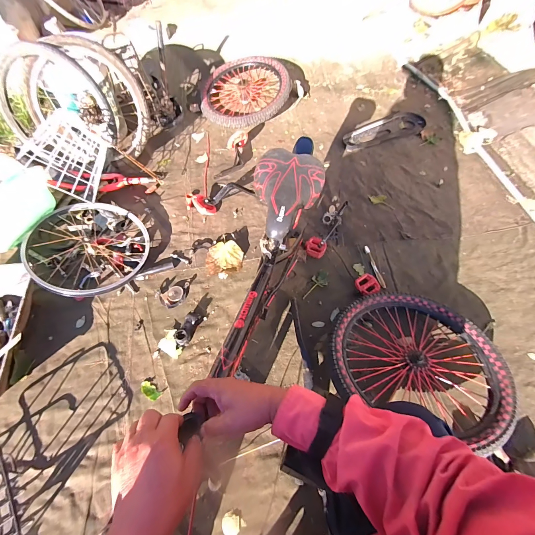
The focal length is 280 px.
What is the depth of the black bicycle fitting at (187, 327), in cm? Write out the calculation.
Endpoints: (198, 312), (178, 345)
Real span ≈ 13.1 cm
Span in pixels = √((198 − 178)² + (345 − 312)²) = 39 px
Depth = focal length × real span ÷ span in pixels = 280 × 13.1 ÷ 39 = 94.1 cm
